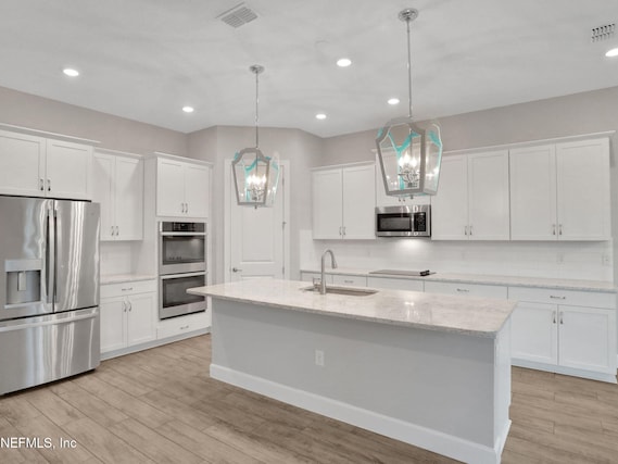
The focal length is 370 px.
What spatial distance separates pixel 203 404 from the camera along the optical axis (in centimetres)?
307

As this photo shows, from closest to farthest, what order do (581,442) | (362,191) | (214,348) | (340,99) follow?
1. (581,442)
2. (214,348)
3. (340,99)
4. (362,191)

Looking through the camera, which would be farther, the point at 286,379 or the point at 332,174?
the point at 332,174

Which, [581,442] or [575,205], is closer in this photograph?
[581,442]

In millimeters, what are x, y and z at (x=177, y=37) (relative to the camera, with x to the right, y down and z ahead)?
(-1047, -1547, 2927)

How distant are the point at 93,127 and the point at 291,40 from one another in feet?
9.94

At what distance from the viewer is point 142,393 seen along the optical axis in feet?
10.8

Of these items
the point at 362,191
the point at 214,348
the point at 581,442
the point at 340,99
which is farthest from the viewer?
the point at 362,191

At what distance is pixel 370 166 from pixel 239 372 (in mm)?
3217

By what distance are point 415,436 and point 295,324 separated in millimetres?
1162

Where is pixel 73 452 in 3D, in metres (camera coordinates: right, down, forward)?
(-1.54, 1.44, 2.40)

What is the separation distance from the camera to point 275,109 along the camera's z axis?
4.62 metres

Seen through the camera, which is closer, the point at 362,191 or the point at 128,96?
the point at 128,96

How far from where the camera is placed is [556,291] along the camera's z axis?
3.73m

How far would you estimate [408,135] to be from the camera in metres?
2.11

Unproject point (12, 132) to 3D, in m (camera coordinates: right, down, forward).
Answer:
(-2.82, -0.95, 3.48)

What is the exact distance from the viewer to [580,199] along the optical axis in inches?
153

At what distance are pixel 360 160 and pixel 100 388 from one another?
4.35 meters

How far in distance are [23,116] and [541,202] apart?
18.8 feet

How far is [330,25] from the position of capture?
278 cm

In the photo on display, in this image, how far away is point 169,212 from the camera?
15.8 ft

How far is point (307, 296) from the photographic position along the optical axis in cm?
301

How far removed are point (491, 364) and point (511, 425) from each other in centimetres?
94
